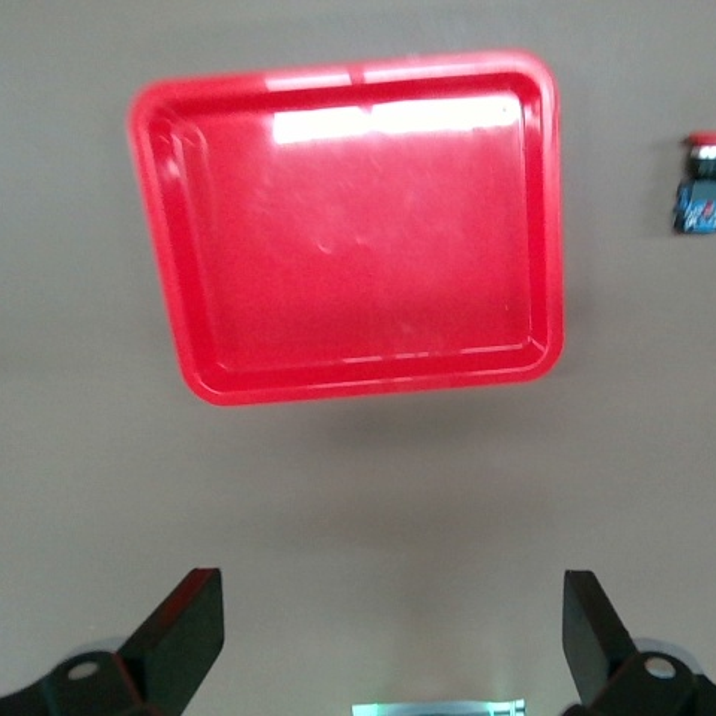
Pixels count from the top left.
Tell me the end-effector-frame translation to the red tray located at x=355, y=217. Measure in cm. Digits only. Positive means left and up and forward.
(5.5, 15.9, 34.5)
